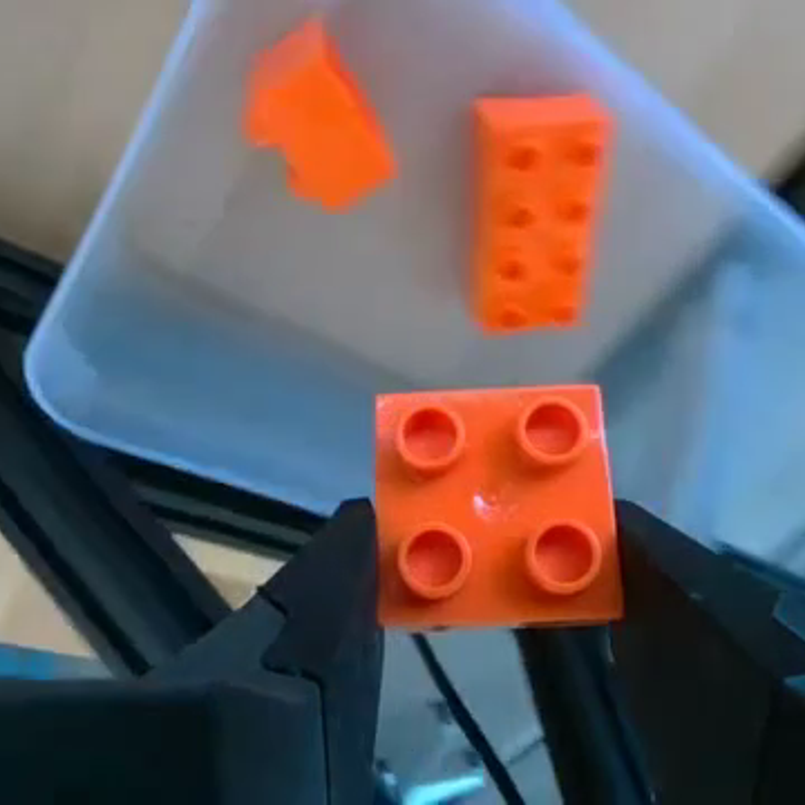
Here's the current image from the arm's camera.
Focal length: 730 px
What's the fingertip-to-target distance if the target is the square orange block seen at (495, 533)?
1.5 cm
